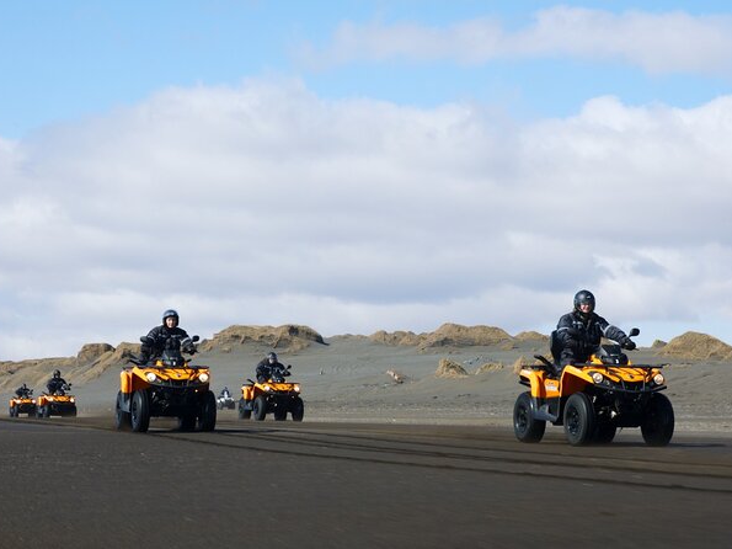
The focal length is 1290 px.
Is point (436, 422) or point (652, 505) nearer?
point (652, 505)

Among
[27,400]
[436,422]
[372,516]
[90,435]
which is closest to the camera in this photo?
[372,516]

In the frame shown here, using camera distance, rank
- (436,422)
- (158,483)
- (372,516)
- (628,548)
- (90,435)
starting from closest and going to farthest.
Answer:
(628,548) → (372,516) → (158,483) → (90,435) → (436,422)

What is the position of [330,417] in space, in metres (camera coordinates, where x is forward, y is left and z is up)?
(46.90, 1.30, -5.23)

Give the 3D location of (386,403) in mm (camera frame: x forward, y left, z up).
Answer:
(61948, -1006, -6190)

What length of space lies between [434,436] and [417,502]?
1356 centimetres

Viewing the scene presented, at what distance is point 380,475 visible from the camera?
14299mm

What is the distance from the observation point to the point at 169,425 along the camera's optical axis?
32242mm

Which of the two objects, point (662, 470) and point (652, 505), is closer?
point (652, 505)

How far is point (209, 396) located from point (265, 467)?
11.7 metres

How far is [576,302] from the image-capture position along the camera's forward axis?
75.0 ft

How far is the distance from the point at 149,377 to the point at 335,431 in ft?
13.5

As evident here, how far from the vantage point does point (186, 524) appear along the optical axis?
9786 millimetres

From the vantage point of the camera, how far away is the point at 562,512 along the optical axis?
10388 mm

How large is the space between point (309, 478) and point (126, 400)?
47.4ft

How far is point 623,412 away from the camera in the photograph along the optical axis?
21254 millimetres

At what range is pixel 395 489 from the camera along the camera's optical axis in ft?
41.3

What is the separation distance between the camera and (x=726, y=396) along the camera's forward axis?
4488cm

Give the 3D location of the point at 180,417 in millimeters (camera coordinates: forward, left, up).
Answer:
(28280, 4088, -3154)

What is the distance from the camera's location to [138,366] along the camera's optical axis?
1099 inches

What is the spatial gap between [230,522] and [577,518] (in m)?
2.68

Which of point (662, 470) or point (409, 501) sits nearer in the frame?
point (409, 501)

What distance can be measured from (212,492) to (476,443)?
9917 mm
